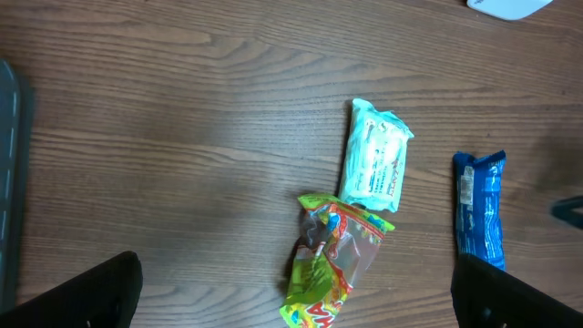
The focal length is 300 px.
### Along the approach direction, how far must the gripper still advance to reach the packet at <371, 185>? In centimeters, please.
In the pointing direction, the distance still to close between the jaws and the packet at <371, 185> is 22.5 cm.

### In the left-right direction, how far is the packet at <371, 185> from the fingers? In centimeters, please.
With respect to the gripper tips, the lateral displacement of the packet at <371, 185> is 9.1 cm right.

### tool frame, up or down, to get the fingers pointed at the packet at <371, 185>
For pointing at the packet at <371, 185>, the required vertical shift in the gripper frame is down.

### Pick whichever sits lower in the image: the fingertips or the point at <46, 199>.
The fingertips are lower in the image.

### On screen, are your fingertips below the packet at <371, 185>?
Yes.

